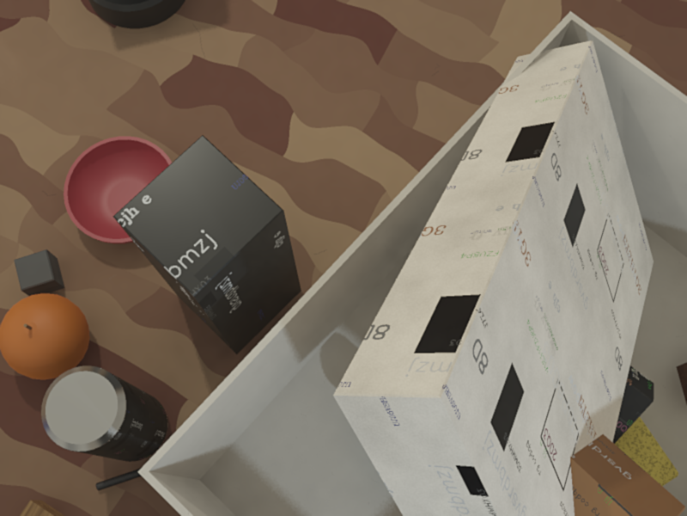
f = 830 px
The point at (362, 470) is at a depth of 63 cm.
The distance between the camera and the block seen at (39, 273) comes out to 65 cm.
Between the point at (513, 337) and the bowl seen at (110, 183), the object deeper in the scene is the bowl seen at (110, 183).
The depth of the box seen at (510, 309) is 39 cm.
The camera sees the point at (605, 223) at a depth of 53 cm.
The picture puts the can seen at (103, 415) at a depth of 51 cm.
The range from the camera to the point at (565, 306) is 46 cm.
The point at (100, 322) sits 67 cm from the camera.
